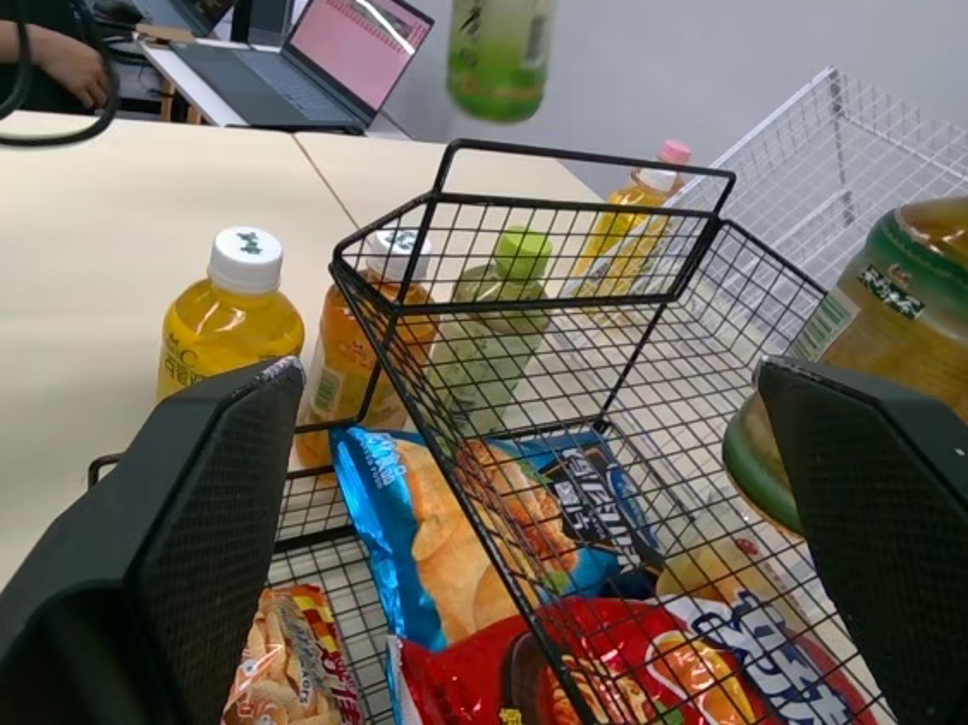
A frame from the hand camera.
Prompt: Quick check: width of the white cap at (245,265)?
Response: 30 millimetres

